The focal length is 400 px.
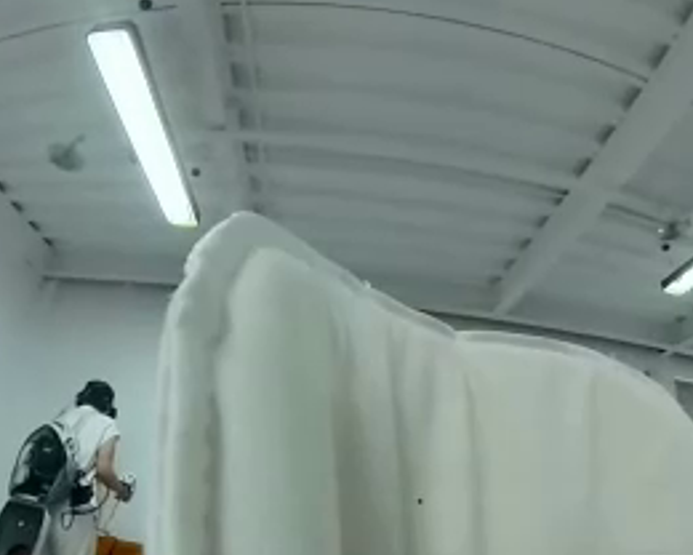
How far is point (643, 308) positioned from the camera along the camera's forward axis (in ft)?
10.731

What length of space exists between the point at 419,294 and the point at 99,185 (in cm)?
253.0

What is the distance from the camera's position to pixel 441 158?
228.7 centimetres

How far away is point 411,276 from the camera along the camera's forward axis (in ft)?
10.939

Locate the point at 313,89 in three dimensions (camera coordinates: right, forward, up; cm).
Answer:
(-14.6, 202.0, 93.8)

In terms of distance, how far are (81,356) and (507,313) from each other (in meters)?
3.601

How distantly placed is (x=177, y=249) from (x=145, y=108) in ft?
5.738

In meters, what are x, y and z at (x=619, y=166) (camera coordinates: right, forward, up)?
(1.374, 1.950, 0.619)

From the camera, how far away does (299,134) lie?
2.223 meters

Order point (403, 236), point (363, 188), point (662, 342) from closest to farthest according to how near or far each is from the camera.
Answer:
point (363, 188) → point (403, 236) → point (662, 342)

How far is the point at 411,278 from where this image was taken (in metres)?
3.363

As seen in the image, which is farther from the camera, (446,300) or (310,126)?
(446,300)

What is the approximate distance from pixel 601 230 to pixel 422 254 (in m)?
1.247

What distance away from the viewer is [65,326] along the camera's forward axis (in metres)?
3.088

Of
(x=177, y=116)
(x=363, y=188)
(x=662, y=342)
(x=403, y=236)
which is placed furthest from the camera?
(x=662, y=342)

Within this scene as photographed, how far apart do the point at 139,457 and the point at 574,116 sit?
347.8 cm

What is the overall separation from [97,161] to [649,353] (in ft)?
15.937

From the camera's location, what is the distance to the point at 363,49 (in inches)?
72.10

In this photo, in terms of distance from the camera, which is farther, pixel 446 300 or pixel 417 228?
pixel 446 300

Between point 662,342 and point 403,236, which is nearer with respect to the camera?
point 403,236

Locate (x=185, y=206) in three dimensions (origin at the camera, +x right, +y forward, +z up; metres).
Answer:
(-0.883, 2.202, 0.425)

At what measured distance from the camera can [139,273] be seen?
3233 mm

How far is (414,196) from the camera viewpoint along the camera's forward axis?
259.5cm
